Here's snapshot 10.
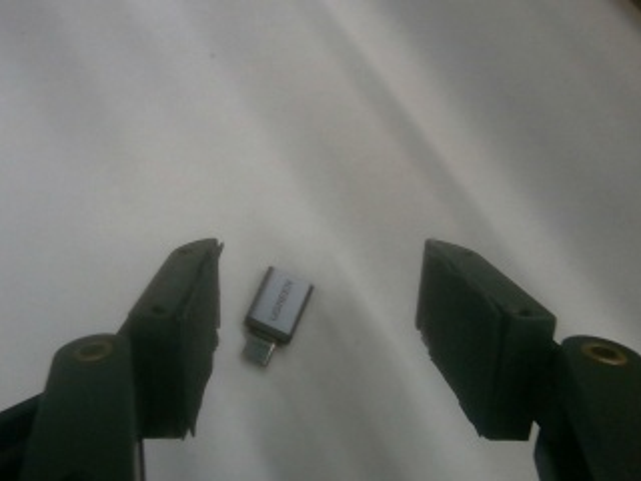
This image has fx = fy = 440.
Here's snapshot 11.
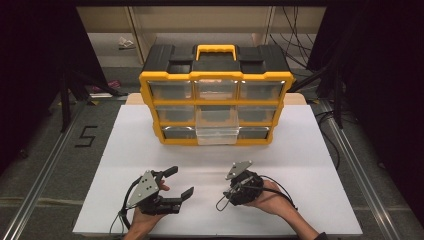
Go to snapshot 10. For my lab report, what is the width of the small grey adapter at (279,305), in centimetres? 1.3 cm
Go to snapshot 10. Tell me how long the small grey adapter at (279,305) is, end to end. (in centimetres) 2.7 cm
